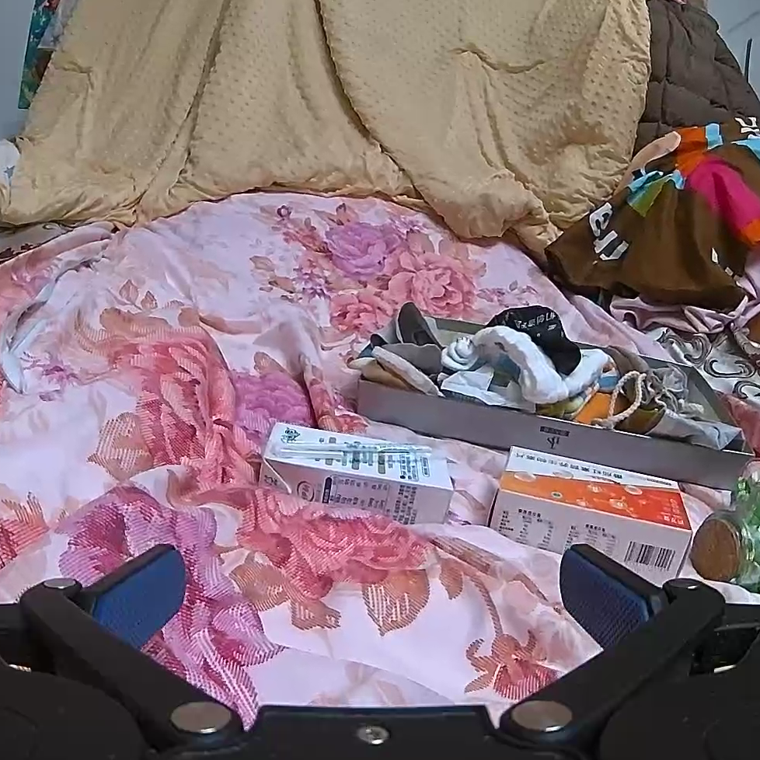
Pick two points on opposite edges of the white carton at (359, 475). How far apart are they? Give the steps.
True size: about 11.2 cm
Opposite edges: (262, 459), (453, 492)
Apparent size = sqrt((453 - 262)^2 + (492 - 459)^2) = 194 px
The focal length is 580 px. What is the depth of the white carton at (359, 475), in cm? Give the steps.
Distance from the camera = focal length * true size / apparent size = 580 * 11.2 / 194 = 33.5 cm
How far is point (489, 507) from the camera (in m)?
0.38
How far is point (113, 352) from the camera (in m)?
0.32
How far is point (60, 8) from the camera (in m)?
0.92
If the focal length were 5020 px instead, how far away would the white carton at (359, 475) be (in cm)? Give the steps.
Distance from the camera = focal length * true size / apparent size = 5020 * 11.2 / 194 = 289.8 cm
